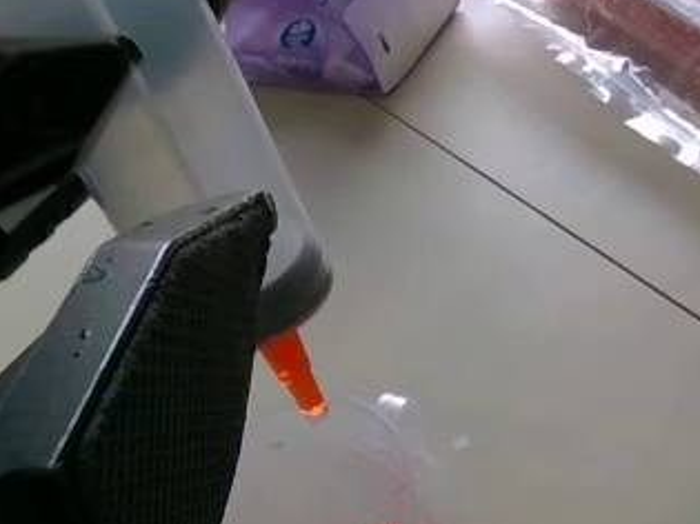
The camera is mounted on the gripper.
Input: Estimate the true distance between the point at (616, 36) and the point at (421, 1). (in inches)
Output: 5.3 in.
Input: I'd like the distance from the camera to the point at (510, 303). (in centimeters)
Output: 37.7 cm.
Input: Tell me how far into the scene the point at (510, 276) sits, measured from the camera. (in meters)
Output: 0.387 m.
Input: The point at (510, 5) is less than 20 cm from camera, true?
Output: No.
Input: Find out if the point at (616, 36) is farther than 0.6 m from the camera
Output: No.
